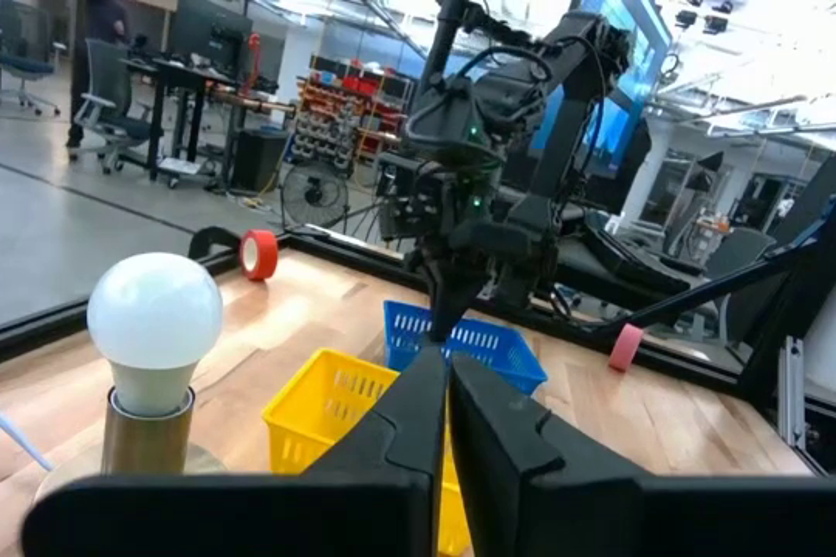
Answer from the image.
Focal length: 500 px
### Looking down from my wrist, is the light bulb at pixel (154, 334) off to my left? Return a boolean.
true

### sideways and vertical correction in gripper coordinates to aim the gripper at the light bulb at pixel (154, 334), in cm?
11.4 to the left; 3.6 down

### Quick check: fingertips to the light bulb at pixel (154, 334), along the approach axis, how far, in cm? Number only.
9.3

